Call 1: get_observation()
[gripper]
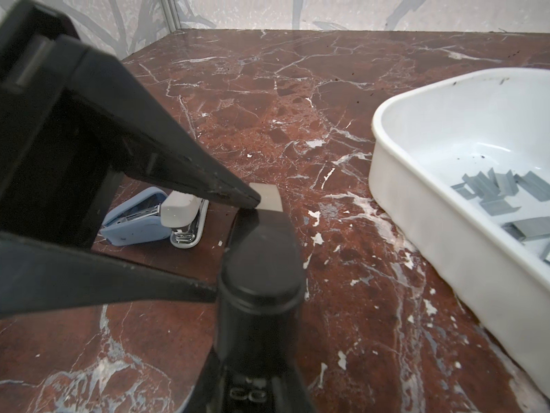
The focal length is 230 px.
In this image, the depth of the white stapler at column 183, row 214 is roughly 7.0 inches.
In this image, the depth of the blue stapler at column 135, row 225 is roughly 7.3 inches.
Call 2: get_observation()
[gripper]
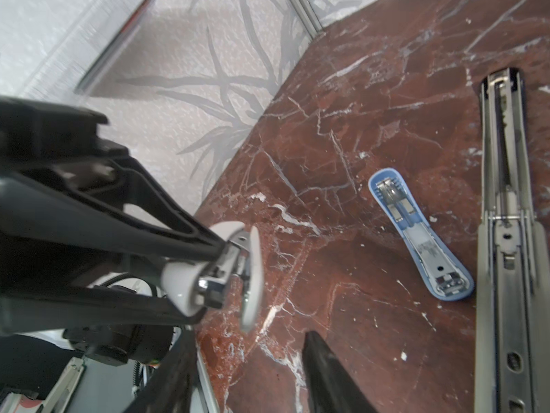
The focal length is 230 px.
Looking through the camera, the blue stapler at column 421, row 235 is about 8.5 inches away.
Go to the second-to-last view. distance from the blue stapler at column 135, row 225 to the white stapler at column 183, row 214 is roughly 1.8 inches
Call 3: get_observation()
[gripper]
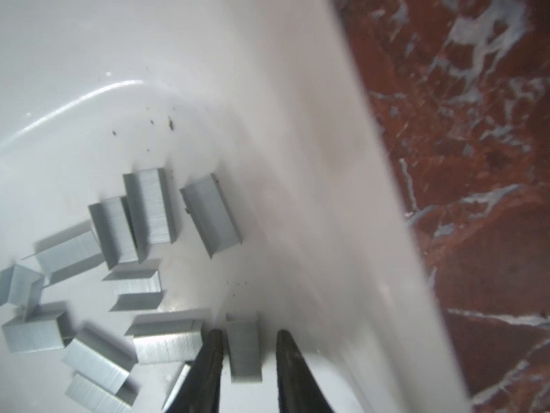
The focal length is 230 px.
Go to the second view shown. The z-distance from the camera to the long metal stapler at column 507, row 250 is 6.7 inches.
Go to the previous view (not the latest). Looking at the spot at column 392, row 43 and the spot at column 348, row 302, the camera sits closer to the spot at column 348, row 302.
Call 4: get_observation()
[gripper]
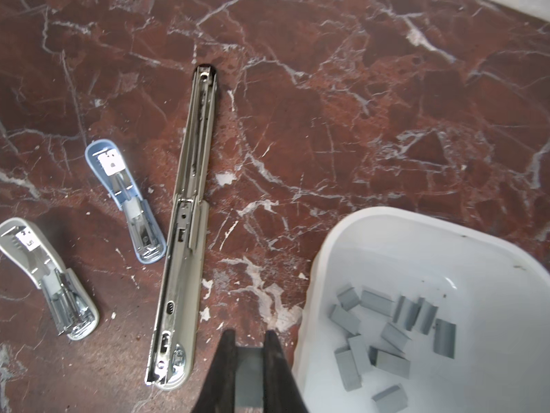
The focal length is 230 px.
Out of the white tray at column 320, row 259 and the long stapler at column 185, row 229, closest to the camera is the white tray.
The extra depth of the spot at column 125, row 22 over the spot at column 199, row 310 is 3.0 inches.
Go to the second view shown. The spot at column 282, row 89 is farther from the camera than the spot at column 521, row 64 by 14.5 inches.
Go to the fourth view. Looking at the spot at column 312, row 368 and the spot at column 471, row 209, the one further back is the spot at column 471, row 209.
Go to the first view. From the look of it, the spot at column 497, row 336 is 5.7 inches from the camera.
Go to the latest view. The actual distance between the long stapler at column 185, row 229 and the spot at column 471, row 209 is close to 11.1 inches.
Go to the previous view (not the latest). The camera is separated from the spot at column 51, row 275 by 3.1 inches.
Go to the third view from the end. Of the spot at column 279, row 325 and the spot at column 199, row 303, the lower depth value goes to the spot at column 199, row 303.
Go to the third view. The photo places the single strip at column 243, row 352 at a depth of 3.7 inches.
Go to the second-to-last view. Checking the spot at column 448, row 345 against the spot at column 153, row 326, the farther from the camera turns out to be the spot at column 448, row 345.
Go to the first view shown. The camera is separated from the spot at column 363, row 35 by 19.1 inches.
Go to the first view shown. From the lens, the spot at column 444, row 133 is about 9.6 inches away.
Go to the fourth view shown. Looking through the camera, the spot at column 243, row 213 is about 9.1 inches away.
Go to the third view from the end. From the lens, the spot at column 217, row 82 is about 24.0 inches away.
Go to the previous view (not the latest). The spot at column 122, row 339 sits 3.5 inches from the camera.
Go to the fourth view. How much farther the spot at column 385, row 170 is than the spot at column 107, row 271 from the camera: 2.4 inches.
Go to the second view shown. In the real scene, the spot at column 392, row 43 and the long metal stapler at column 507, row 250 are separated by 14.5 inches, point to point.
